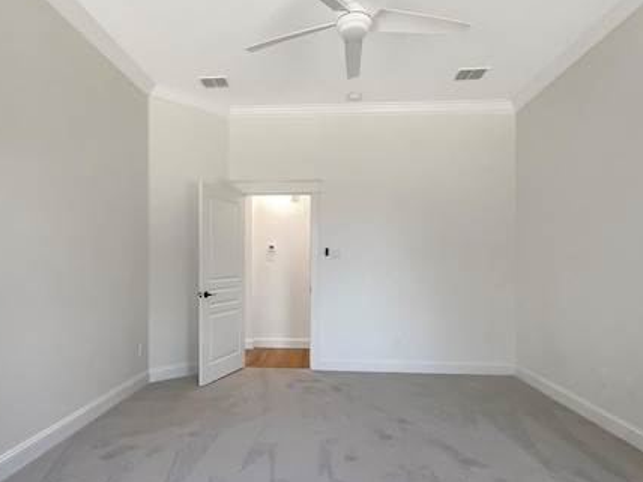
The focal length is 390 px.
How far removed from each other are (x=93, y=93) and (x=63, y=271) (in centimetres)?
140

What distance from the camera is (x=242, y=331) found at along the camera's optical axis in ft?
14.6

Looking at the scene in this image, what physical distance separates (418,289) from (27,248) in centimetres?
364

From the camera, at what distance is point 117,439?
2465mm

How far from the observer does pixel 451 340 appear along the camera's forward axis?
440cm

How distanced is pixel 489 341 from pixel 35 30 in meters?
4.77

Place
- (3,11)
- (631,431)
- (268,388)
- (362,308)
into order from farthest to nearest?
(362,308)
(268,388)
(631,431)
(3,11)

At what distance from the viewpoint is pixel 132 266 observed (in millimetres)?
3474

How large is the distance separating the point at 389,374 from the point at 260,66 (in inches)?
133

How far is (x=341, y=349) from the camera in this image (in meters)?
4.41

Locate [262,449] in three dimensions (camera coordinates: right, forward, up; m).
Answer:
(-0.39, 2.41, -1.37)

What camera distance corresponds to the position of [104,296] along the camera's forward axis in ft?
9.85

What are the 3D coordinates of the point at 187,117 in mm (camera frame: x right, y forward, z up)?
(-1462, 4193, 1298)

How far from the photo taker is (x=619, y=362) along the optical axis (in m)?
2.87

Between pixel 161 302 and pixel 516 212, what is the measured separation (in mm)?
3913

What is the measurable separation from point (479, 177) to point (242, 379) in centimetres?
341

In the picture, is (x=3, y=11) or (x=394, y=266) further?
(x=394, y=266)

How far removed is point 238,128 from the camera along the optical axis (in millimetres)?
4578

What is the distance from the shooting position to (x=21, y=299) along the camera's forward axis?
2140 mm

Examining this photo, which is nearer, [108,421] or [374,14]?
[374,14]

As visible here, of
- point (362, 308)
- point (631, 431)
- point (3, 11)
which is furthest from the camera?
point (362, 308)

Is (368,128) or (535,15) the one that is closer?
(535,15)

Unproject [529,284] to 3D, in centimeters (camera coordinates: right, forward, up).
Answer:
(209, 414, -47)
